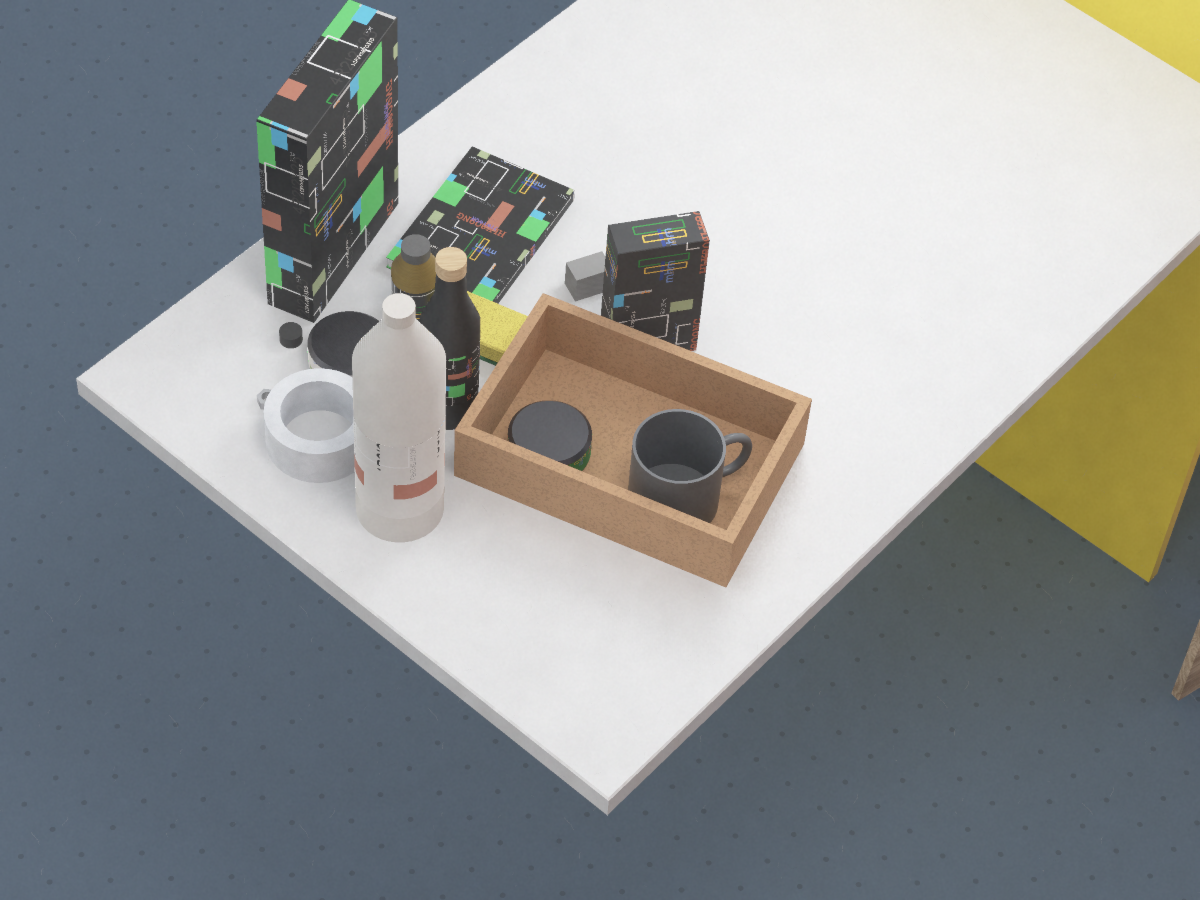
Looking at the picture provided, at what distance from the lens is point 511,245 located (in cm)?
311.5

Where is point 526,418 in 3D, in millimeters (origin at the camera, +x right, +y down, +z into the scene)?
(-74, -32, 2948)

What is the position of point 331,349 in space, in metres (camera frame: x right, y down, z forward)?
(-0.274, -0.103, 2.992)

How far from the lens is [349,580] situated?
2863mm

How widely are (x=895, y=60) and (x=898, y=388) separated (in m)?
0.479

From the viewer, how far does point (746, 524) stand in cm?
285.2

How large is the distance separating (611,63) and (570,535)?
0.658m

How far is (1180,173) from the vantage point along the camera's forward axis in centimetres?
325.1

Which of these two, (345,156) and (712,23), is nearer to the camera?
(345,156)

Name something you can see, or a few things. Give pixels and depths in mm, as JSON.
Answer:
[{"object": "book", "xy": [491, 219], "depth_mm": 3135}, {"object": "block", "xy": [585, 276], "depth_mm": 3070}]

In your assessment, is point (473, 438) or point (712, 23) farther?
point (712, 23)

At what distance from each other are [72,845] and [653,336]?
1150mm

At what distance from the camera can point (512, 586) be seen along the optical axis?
9.412ft

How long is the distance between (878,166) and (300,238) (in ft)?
2.221

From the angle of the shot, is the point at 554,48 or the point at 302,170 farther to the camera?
the point at 554,48

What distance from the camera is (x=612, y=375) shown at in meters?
3.031

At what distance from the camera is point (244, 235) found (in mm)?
4263

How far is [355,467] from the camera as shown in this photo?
285.0 centimetres
